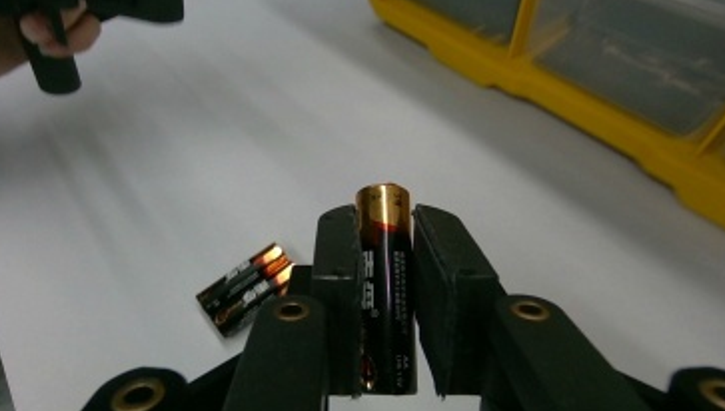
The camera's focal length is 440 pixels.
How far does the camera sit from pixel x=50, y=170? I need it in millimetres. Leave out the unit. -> 292
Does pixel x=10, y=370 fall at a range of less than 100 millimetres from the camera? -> no
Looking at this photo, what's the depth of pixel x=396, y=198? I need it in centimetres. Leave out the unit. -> 10.9
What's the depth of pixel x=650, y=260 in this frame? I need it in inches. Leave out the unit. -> 8.8
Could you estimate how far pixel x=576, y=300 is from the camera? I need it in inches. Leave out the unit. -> 8.3
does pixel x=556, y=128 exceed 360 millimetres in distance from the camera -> no
